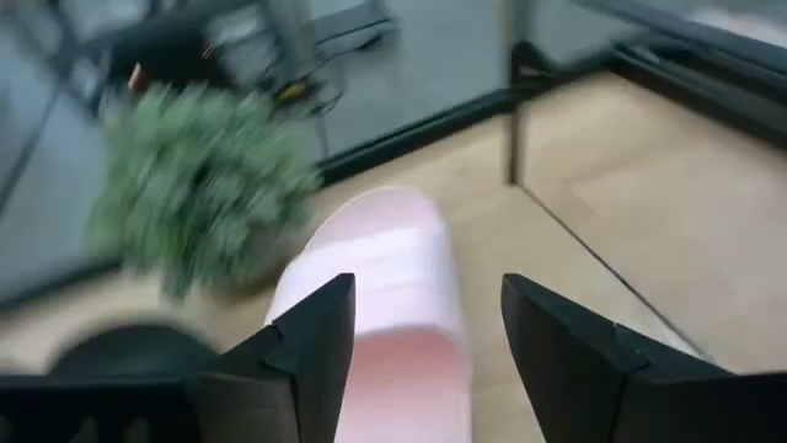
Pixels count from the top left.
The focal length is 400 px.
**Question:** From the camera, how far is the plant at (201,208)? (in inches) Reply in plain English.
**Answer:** 9.0 inches from the camera.

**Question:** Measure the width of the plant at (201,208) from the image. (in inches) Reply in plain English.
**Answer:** 4.8 inches, roughly.

